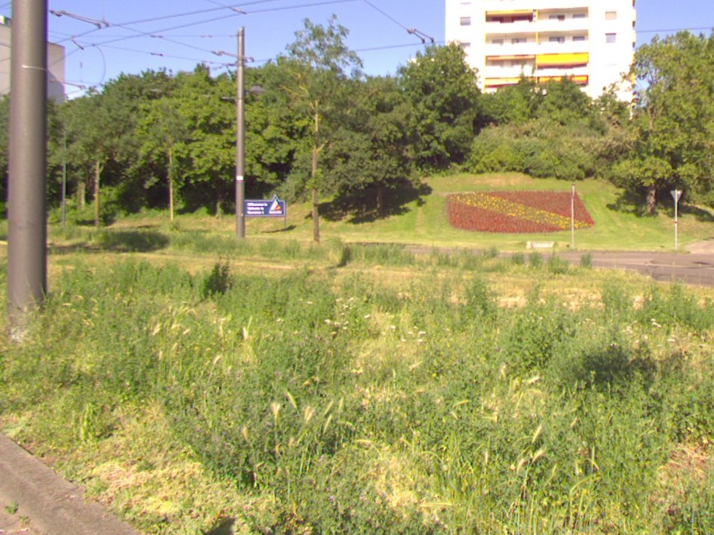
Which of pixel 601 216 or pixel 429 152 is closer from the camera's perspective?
pixel 601 216

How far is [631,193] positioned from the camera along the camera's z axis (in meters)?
49.3

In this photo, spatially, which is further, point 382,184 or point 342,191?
point 342,191

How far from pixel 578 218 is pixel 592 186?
7.08 meters

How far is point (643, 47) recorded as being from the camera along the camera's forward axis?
147ft

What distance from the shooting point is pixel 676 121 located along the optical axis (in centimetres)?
4325

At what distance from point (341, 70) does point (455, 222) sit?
21.0 meters

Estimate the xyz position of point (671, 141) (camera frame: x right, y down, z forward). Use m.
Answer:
(18.41, -7.08, 40.83)

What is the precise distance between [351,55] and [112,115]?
64.0 ft

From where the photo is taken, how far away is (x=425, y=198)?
166 ft

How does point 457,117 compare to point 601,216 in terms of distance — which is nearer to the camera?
point 601,216

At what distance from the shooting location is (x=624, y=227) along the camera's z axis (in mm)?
43301

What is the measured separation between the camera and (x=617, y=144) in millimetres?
51977

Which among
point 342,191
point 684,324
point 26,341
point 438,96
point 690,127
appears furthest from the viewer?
point 342,191

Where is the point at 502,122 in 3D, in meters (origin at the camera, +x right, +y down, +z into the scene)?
(11.44, -11.12, 56.99)

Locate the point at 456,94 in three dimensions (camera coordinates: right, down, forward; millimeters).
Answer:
(6900, -11802, 50919)

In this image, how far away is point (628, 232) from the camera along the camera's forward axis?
4236 cm

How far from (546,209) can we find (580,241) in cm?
734

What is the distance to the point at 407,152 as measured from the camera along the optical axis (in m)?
55.6

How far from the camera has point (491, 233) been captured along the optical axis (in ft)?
137

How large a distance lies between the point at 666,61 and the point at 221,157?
3055 centimetres

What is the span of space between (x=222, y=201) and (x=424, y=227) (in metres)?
19.4

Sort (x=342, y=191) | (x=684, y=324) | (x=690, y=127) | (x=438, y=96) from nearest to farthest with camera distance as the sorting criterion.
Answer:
(x=684, y=324)
(x=690, y=127)
(x=438, y=96)
(x=342, y=191)
